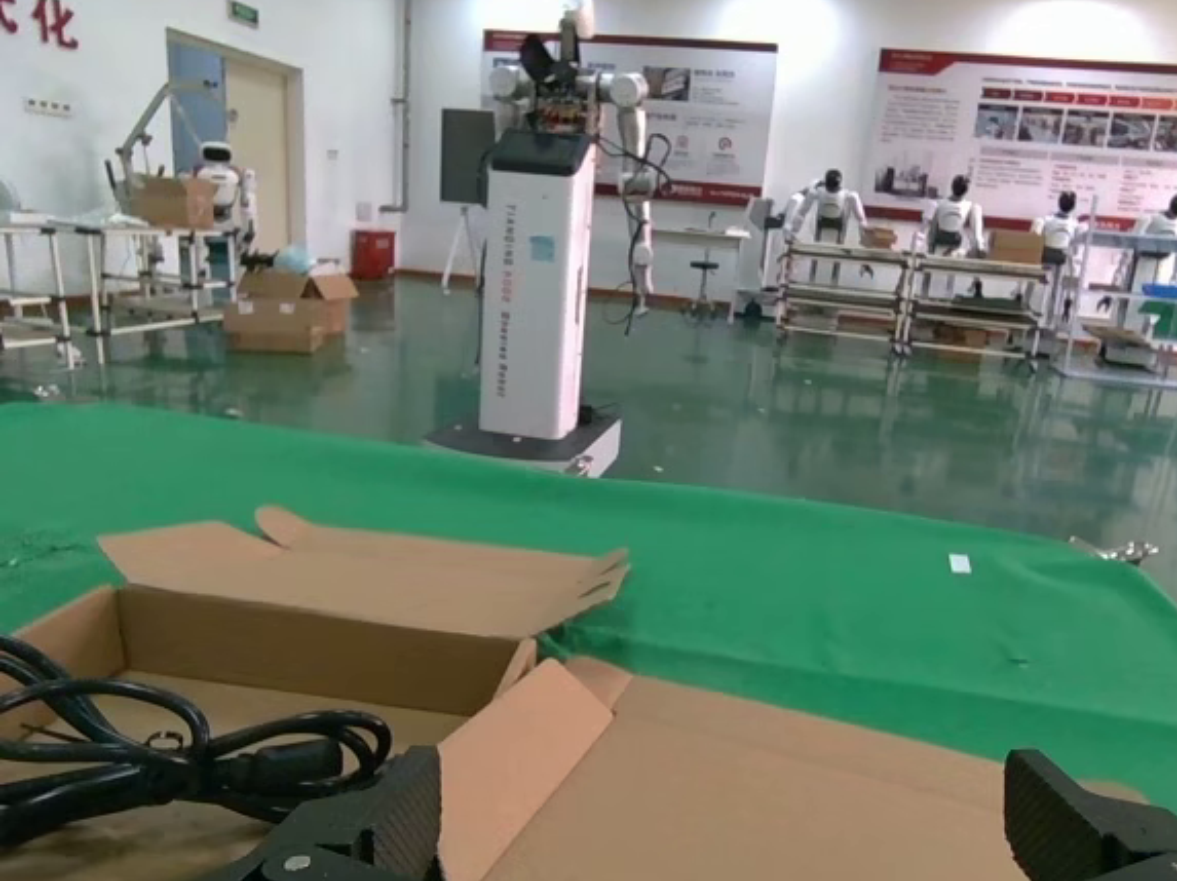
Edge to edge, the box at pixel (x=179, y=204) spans 0.29 meters.
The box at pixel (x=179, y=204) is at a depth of 4.58 meters.
